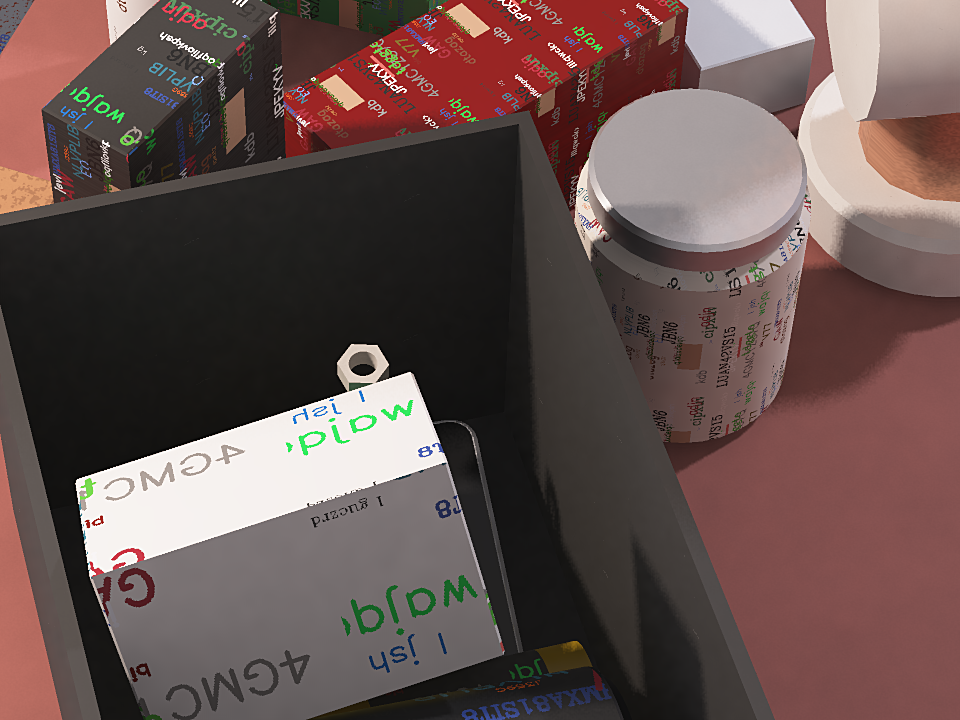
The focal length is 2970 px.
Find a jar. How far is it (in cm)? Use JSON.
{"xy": [698, 252], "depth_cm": 107.6}
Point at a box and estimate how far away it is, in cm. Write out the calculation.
Location: (289, 562)
Endpoints: (108, 626), (462, 512)
Span in the image = sqrt((462 - 108)^2 + (626 - 512)^2) = 372 px
Physical span ≈ 11.3 cm
Distance from the camera = focal length * physical span / span in the image = 2970 * 11.3 / 372 = 90.2 cm
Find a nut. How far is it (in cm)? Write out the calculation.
Location: (362, 356)
Endpoints: (337, 372), (384, 357)
Span in the image = sqrt((384 - 337)^2 + (372 - 357)^2) = 49 px
Physical span ≈ 1.8 cm
Distance from the camera = focal length * physical span / span in the image = 2970 * 1.8 / 49 = 109.1 cm
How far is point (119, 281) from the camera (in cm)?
104.6
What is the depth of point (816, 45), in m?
1.30
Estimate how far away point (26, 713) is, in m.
1.08
